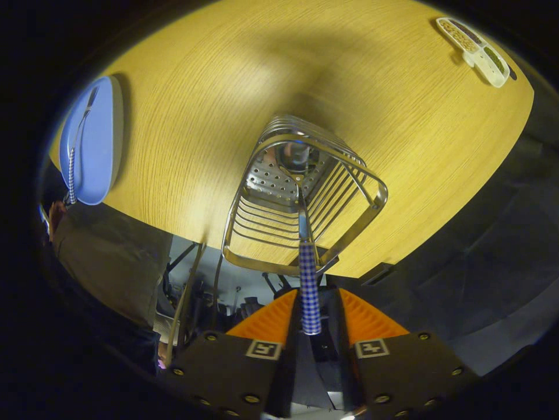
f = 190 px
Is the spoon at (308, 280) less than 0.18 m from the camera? yes
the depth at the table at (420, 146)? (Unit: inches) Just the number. 6.6
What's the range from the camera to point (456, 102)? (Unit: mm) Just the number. 113
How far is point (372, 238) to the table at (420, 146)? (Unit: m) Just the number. 0.185
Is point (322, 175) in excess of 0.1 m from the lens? yes
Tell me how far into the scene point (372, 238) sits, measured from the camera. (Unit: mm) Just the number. 285
